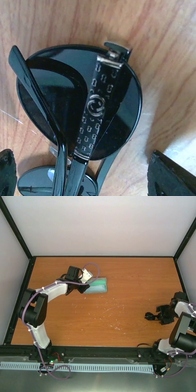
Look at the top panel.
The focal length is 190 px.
Prompt: Follow the gripper's pointing line: does it get within 4.1 cm of the sunglasses at <79, 108>? Return a boolean.
Response: True

